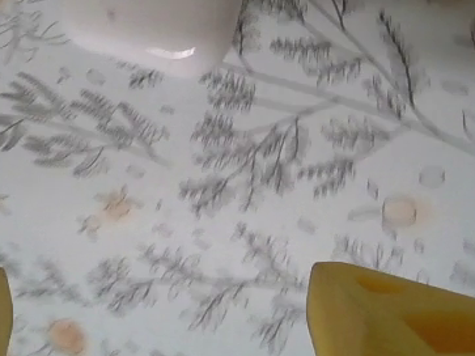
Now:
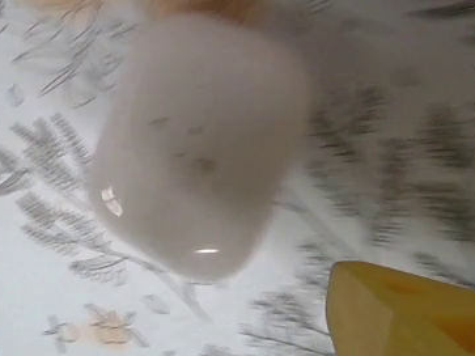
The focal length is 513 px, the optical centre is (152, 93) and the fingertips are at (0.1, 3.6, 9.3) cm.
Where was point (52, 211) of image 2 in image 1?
[46, 140]
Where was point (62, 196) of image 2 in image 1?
[47, 127]
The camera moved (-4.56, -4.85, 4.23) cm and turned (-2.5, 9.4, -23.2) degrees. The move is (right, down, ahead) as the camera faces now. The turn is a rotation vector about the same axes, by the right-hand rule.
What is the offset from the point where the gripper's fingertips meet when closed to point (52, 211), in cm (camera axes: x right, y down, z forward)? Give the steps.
Same point in image 1: (46, 140)
Lens distortion: small
Corrected for the turn = (46, 140) rotated by (2.5, -9.4, 23.2) degrees = (-49, 55)
Shift in y = 55 − 211 = -156 px
Pixels from centre = 55 − 93 = -38 px
Depth = (focal length × move down − pixels from centre × move ahead) ÷ shift = (513 × (-4.85) − (-38) × 4.23) ÷ (-156) = (-2488.05 − (-160.74)) ÷ (-156) = -2327.31 ÷ (-156) = 14.9 cm
Right of the camera = (x − centre x) × depth ÷ focal length = (52 − 152) × 14.9 ÷ 513 = -2.9 cm
Down from the camera = (y − centre y) × depth ÷ focal length = (211 − 93) × 14.9 ÷ 513 = 3.4 cm
Offset = (right, down, depth) − fingertips = (-2.9, 3.4, 14.9) − (0.1, 3.6, 9.3) = (-3.0, -0.2, 5.6) cm
Between the fingers? no
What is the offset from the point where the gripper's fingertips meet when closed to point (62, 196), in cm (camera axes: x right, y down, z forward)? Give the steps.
Same point in image 1: (47, 127)
Lens distortion: small
Corrected for the turn = (47, 127) rotated by (2.5, -9.4, 23.2) degrees = (-43, 43)
Shift in y = 43 − 196 = -153 px
Pixels from centre = 43 − 93 = -50 px
Depth = (focal length × move down − pixels from centre × move ahead) ÷ shift = (513 × (-4.85) − (-50) × 4.23) ÷ (-153) = (-2488.05 − (-211.5)) ÷ (-153) = -2276.55 ÷ (-153) = 14.9 cm
Right of the camera = (x − centre x) × depth ÷ focal length = (62 − 152) × 14.9 ÷ 513 = -2.6 cm
Down from the camera = (y − centre y) × depth ÷ focal length = (196 − 93) × 14.9 ÷ 513 = 3.0 cm
Offset = (right, down, depth) − fingertips = (-2.6, 3.0, 14.9) − (0.1, 3.6, 9.3) = (-2.7, -0.6, 5.6) cm
Between the fingers? no
